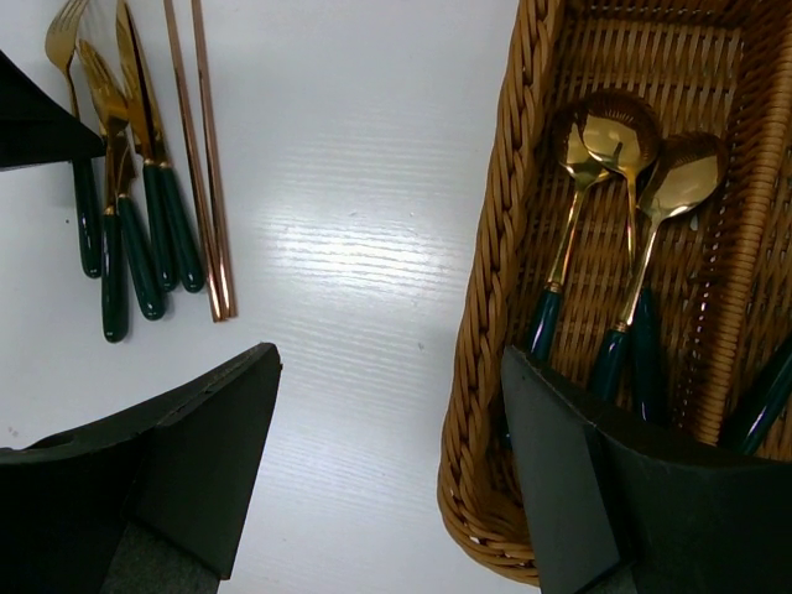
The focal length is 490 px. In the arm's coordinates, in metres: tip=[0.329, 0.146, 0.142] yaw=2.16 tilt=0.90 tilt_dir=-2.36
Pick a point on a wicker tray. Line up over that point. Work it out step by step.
Wicker tray: pixel (708, 61)
Spot straight below the gripper: (453, 329)
Gap right in the picture ~ 0.127 m
Gap up in the picture ~ 0.134 m
Picture right, in the arm's axes = (cos(yaw), sin(yaw)) = (cos(2.16), sin(2.16)) = (-0.556, 0.831)
Picture up, in the arm's axes = (-sin(yaw), cos(yaw)) = (-0.831, -0.556)
Move = gap right * picture right + gap up * picture up = 0.127 * (-0.556, 0.831) + 0.134 * (-0.831, -0.556) = (-0.182, 0.031) m
Target = tip + move = (0.329, 0.146) + (-0.182, 0.031) = (0.147, 0.177) m
Length of the move = sqrt((-0.182)**2 + 0.031**2) = 0.185 m
Lined up to begin with (within 0.02 m)? 0.185 >= 0.02, so no
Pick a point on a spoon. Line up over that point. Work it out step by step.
Spoon: pixel (694, 160)
Spot straight below the gripper: (453, 329)
Gap right in the picture ~ 0.118 m
Gap up in the picture ~ 0.083 m
Picture right, in the arm's axes = (cos(yaw), sin(yaw)) = (cos(2.16), sin(2.16)) = (-0.556, 0.831)
Picture up, in the arm's axes = (-sin(yaw), cos(yaw)) = (-0.831, -0.556)
Move = gap right * picture right + gap up * picture up = 0.118 * (-0.556, 0.831) + 0.083 * (-0.831, -0.556) = (-0.135, 0.052) m
Target = tip + move = (0.329, 0.146) + (-0.135, 0.052) = (0.194, 0.198) m
Length of the move = sqrt((-0.135)**2 + 0.052**2) = 0.145 m
Lined up to begin with (within 0.02 m)? 0.145 >= 0.02, so no
